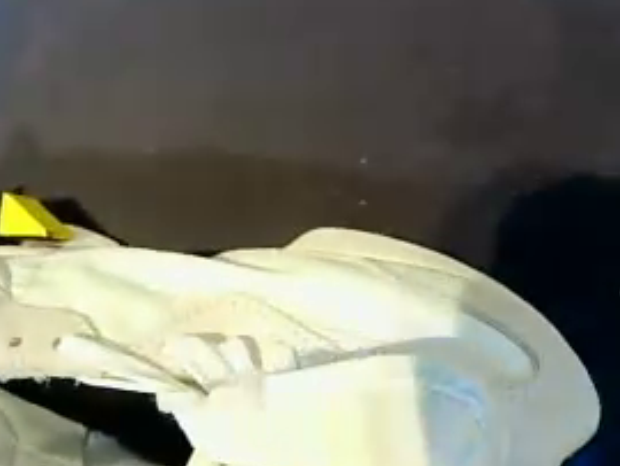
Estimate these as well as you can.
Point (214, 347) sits 14.0 cm from the camera.
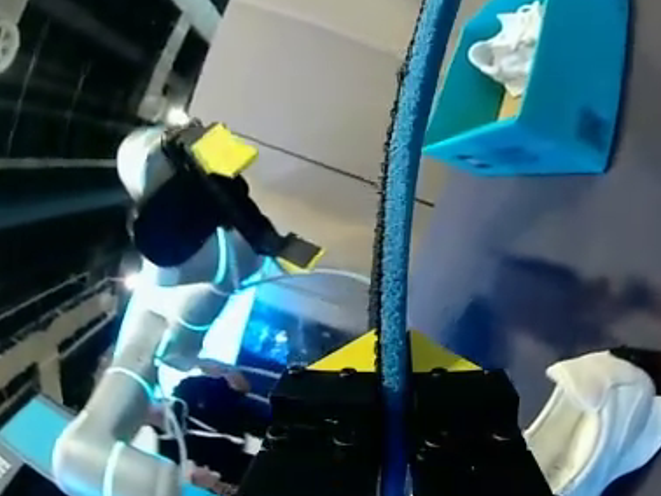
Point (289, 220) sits 205.5 cm from the camera.
